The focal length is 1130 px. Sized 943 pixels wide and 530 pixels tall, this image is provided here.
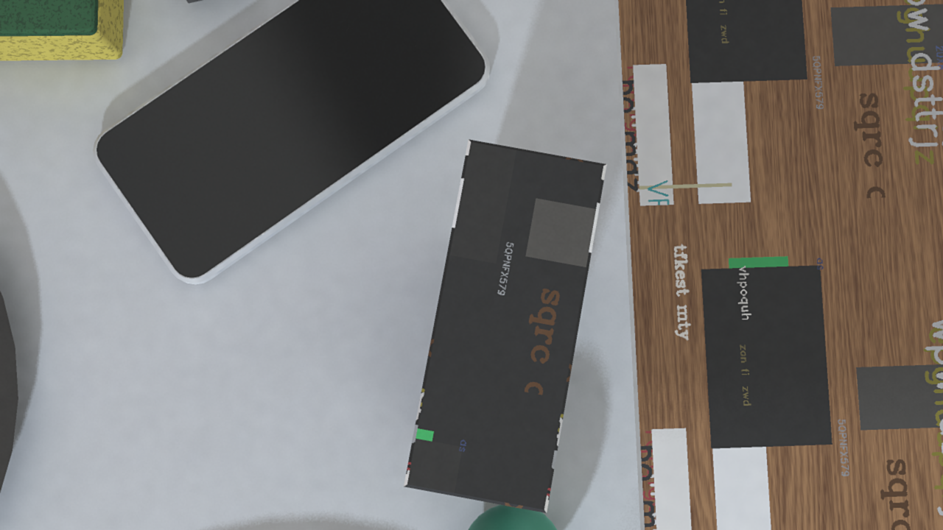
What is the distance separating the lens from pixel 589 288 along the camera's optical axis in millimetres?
467

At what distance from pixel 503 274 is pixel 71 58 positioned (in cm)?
26.8

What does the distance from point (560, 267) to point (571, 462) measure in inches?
7.42

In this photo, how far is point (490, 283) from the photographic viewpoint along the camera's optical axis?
288mm

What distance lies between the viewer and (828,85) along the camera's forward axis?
47.02 inches

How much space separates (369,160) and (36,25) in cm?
13.8

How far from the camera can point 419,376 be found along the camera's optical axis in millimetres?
463

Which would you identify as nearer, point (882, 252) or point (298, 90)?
point (298, 90)

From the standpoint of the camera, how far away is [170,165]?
1.520 ft

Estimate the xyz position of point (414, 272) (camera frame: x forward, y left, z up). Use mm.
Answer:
(467, 23, -3)

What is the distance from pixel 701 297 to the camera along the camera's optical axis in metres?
1.169

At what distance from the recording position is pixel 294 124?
465mm

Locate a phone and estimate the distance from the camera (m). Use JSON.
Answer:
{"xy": [284, 123], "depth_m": 0.466}

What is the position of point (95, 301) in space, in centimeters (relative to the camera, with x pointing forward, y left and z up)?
(46.5, 15.4, -1.5)

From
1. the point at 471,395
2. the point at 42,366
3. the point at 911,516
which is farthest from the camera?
the point at 911,516

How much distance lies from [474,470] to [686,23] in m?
0.995

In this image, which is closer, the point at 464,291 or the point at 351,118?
the point at 464,291

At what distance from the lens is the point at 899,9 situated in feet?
3.949
